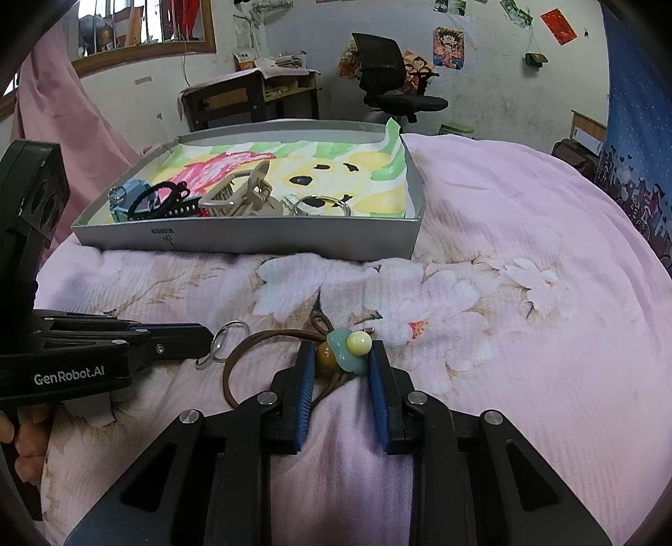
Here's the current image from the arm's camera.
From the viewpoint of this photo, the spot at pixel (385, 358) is 10.2 centimetres away.
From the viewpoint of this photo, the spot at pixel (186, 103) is 77.5 centimetres away.
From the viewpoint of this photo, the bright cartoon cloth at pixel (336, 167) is 26.7 centimetres away.
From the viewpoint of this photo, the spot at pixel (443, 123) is 161.4 centimetres away.
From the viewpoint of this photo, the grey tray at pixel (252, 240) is 15.9 centimetres away.
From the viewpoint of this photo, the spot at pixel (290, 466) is 7.3 centimetres away.
